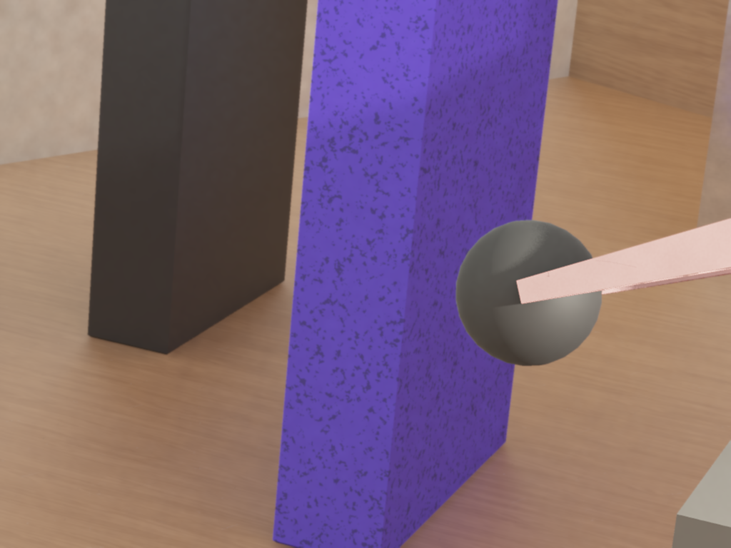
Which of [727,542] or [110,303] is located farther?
[110,303]

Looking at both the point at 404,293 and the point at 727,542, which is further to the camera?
the point at 404,293

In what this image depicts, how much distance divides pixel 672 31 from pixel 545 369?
1.95 meters

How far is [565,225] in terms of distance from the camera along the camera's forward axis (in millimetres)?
4225

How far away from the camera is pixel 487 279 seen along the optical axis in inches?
27.49

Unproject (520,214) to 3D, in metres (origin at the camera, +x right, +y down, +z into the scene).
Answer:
(0.208, -0.080, 2.992)

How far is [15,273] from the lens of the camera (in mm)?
3671

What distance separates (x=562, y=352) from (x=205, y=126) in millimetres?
2653

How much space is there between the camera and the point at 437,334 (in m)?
2.76

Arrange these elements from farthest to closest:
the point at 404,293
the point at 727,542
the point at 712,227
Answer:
the point at 404,293
the point at 712,227
the point at 727,542

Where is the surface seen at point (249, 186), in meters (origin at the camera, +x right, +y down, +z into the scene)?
(-0.185, -0.139, 3.531)

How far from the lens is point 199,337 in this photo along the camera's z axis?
3.46m

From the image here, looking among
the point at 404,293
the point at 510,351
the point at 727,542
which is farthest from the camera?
the point at 404,293

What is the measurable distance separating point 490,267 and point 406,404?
6.588 ft

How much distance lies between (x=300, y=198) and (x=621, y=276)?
3579 mm

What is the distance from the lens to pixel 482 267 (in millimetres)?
701

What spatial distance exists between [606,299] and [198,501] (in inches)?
45.85

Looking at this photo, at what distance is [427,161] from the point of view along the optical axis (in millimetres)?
2593

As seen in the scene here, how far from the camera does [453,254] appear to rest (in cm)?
275.5

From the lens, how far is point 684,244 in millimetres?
664

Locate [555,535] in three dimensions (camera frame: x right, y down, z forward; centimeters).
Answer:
(24.6, 33.9, 287.5)

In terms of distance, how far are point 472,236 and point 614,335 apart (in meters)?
0.89

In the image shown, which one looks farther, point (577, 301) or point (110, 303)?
point (110, 303)
